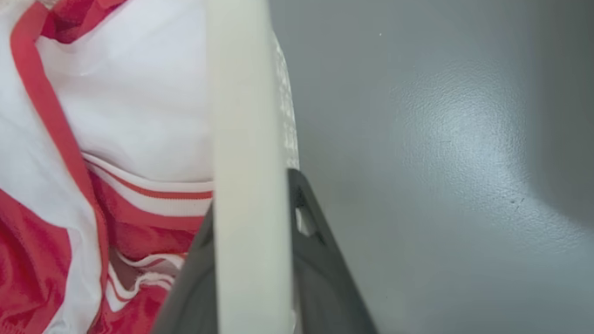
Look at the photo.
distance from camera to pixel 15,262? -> 161 mm.
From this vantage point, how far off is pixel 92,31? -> 160 mm.
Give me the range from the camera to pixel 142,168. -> 154 mm.
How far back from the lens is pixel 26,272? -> 162 mm.
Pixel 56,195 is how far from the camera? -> 155 mm.
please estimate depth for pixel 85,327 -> 164 mm.
